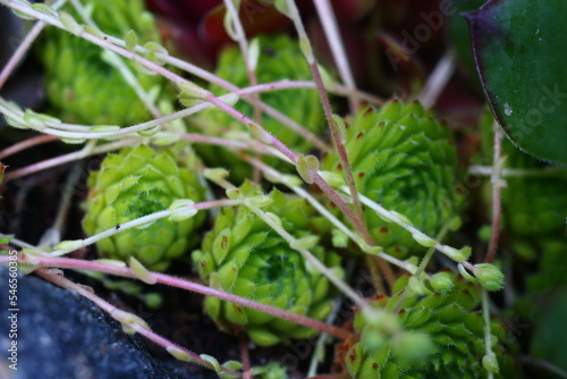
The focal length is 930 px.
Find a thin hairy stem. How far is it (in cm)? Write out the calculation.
Position in the image: (123, 317)
Opposite edges: (36, 269), (238, 373)
Span in pixels = sqrt((238 - 36)^2 + (373 - 269)^2) = 227 px
Physical span: about 3.1 cm
Depth = focal length * physical span / span in pixels = 930 * 3.1 / 227 = 12.7 cm
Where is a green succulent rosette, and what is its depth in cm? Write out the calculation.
Position in the image: (264, 269)
Opposite edges: (240, 186), (287, 339)
Span in pixels = sqrt((287 - 240)^2 + (339 - 186)^2) = 160 px
Physical span: about 2.4 cm
Depth = focal length * physical span / span in pixels = 930 * 2.4 / 160 = 13.9 cm
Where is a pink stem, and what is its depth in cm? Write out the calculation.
Position in the image: (180, 284)
Opposite edges: (0, 257), (347, 331)
Span in pixels = sqrt((347 - 0)^2 + (331 - 257)^2) = 355 px
Physical span: about 4.9 cm
Depth = focal length * physical span / span in pixels = 930 * 4.9 / 355 = 12.8 cm
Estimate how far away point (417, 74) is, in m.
0.179
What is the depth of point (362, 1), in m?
0.169
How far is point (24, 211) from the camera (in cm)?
15.4
